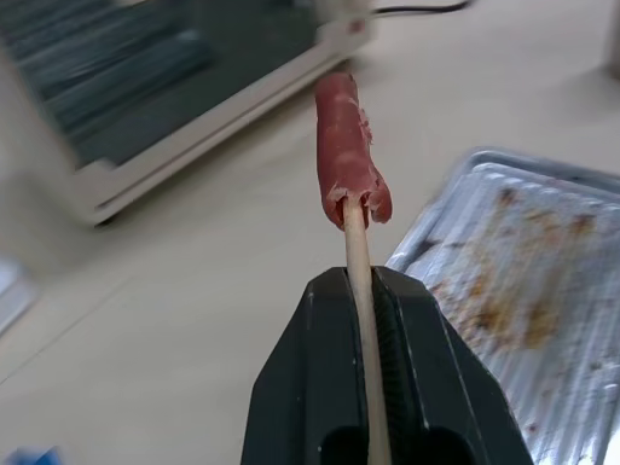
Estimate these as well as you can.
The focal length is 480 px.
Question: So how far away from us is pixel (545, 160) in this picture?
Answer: Around 32.3 cm.

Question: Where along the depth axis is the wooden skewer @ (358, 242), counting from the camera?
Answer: Looks like 10.2 cm.

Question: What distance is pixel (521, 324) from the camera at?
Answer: Roughly 24.7 cm from the viewpoint.

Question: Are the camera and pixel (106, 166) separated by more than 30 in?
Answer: Nope

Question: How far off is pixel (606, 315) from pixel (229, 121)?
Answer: 28.3 cm or so.

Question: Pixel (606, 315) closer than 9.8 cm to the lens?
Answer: Nope

